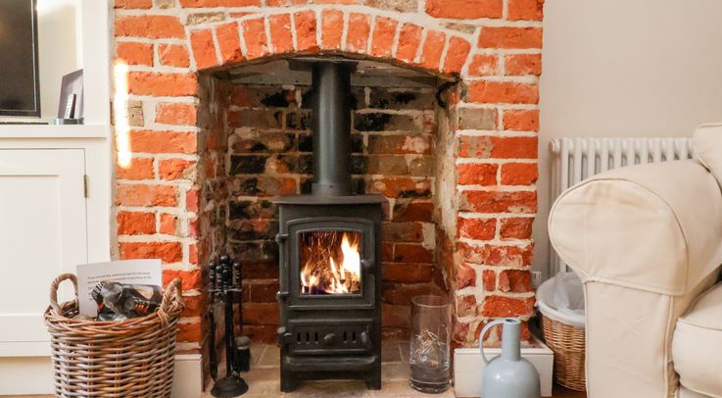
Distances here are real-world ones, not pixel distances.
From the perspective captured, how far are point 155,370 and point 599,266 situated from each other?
4.37 ft

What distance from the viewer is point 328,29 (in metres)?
1.83

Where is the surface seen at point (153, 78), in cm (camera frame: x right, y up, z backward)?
(-69, 40, -184)

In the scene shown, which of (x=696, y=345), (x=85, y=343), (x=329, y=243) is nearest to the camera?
(x=696, y=345)

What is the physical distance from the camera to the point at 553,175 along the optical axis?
2.39m

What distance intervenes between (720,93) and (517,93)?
1266 millimetres

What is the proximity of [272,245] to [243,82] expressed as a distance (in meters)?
0.72

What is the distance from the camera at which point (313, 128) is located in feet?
6.69

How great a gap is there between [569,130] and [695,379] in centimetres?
142

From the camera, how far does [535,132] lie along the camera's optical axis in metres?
1.87

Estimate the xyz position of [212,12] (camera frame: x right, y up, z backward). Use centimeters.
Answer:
(-50, 62, -183)

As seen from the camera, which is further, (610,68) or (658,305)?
(610,68)

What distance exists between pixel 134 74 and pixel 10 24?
27.4 inches

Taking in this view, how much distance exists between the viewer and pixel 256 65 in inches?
84.8

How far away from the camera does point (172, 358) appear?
1.79 m

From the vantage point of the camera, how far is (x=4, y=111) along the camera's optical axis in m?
2.14

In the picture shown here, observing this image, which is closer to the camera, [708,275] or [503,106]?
[708,275]

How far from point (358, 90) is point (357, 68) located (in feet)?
0.92

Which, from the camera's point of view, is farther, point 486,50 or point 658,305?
point 486,50

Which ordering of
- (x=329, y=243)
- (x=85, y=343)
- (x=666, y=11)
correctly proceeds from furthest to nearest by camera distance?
(x=666, y=11) > (x=329, y=243) > (x=85, y=343)

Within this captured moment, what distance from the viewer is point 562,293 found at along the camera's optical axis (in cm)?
209

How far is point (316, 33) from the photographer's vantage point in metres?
1.84

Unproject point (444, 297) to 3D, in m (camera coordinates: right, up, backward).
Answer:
(0.31, -0.37, -2.04)
